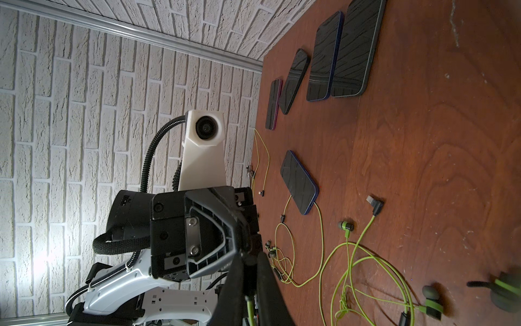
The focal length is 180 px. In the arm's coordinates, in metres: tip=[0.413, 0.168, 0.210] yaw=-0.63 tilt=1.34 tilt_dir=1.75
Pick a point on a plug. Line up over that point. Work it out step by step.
Plug: at (377, 204)
Where the gripper would land: (478, 248)
Offset right in the image ≈ -0.078 m
Offset up in the image ≈ 0.037 m
Image right, in the arm's axes = (cos(yaw), sin(yaw)) = (cos(-0.63), sin(-0.63)) = (0.808, -0.589)
Image up, in the arm's axes = (-sin(yaw), cos(yaw)) = (0.589, 0.808)
Move = offset right × image right + offset up × image up = -0.078 × (0.808, -0.589) + 0.037 × (0.589, 0.808) = (-0.041, 0.076) m
New position = tip + move = (0.413, 0.168) + (-0.041, 0.076) = (0.372, 0.244) m
Length of the move = √((-0.041)² + 0.076²) = 0.086 m
Already lined up (within 0.02 m)? 0.086 ≥ 0.02, so no
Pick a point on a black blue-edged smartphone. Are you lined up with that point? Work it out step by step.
Black blue-edged smartphone: at (301, 185)
Where the gripper would land: (478, 248)
Offset right in the image ≈ -0.244 m
Offset up in the image ≈ 0.084 m
Image right, in the arm's axes = (cos(yaw), sin(yaw)) = (cos(-0.63), sin(-0.63)) = (0.808, -0.589)
Image up, in the arm's axes = (-sin(yaw), cos(yaw)) = (0.589, 0.808)
Move = offset right × image right + offset up × image up = -0.244 × (0.808, -0.589) + 0.084 × (0.589, 0.808) = (-0.148, 0.212) m
New position = tip + move = (0.413, 0.168) + (-0.148, 0.212) = (0.265, 0.380) m
Length of the move = √((-0.148)² + 0.212²) = 0.259 m
Lined up (within 0.02 m)? 0.259 ≥ 0.02, so no
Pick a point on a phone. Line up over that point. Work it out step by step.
Phone: at (364, 15)
Where the gripper would land: (478, 248)
Offset right in the image ≈ -0.049 m
Offset up in the image ≈ 0.296 m
Image right, in the arm's axes = (cos(yaw), sin(yaw)) = (cos(-0.63), sin(-0.63)) = (0.808, -0.589)
Image up, in the arm's axes = (-sin(yaw), cos(yaw)) = (0.589, 0.808)
Move = offset right × image right + offset up × image up = -0.049 × (0.808, -0.589) + 0.296 × (0.589, 0.808) = (0.135, 0.268) m
New position = tip + move = (0.413, 0.168) + (0.135, 0.268) = (0.548, 0.436) m
Length of the move = √(0.135² + 0.268²) = 0.300 m
Already lined up (within 0.02 m)? 0.300 ≥ 0.02, so no
